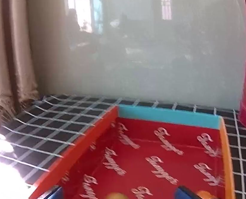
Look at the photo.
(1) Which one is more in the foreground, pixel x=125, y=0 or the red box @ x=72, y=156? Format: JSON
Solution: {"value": "red box @ x=72, y=156"}
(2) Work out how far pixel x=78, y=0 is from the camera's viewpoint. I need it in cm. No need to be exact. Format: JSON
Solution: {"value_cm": 57}
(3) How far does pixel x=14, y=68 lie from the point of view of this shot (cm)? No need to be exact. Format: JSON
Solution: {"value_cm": 59}
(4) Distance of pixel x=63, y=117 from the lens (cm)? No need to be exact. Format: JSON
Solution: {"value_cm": 47}
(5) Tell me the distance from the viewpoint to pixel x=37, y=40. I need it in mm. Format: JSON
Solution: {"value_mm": 656}
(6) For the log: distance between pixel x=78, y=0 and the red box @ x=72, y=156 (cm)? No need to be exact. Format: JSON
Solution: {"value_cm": 49}
